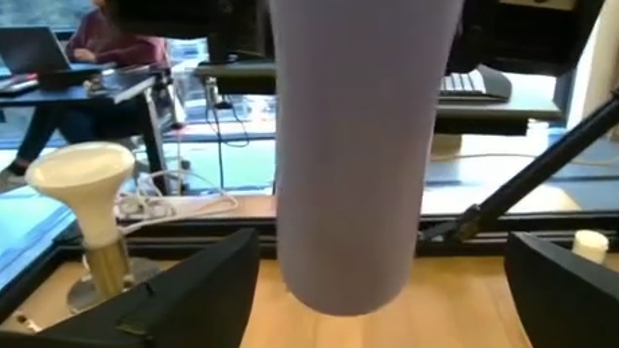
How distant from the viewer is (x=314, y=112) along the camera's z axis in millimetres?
96

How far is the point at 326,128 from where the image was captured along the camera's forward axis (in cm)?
9.8

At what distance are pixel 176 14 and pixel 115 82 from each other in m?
1.844

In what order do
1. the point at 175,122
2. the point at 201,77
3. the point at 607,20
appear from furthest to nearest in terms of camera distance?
the point at 607,20 > the point at 175,122 > the point at 201,77

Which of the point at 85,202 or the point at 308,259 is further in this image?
the point at 85,202

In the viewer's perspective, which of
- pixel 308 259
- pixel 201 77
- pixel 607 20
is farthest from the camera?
pixel 607 20

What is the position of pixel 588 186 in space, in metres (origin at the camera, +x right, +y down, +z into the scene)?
(1.616, 0.070, 2.398)

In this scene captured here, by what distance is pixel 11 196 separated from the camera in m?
2.771

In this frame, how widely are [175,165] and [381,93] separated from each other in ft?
8.890

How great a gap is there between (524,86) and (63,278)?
0.965m

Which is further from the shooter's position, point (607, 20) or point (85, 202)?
point (607, 20)

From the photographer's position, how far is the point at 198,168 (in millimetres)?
2744

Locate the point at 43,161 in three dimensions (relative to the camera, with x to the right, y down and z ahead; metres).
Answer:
(-0.254, -0.012, 0.434)

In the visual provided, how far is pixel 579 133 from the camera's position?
453 millimetres

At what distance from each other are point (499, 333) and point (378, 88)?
15.83 inches

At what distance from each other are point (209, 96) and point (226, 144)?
2.043 meters

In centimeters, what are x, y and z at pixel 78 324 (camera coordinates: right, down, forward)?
(-3.2, 2.1, 6.3)

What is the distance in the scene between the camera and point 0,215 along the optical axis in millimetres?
2557

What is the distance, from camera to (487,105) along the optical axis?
0.865m

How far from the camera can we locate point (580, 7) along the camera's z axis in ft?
0.511

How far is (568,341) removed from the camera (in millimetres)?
78

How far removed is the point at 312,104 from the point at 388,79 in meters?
0.017

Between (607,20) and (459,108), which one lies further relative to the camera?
(607,20)
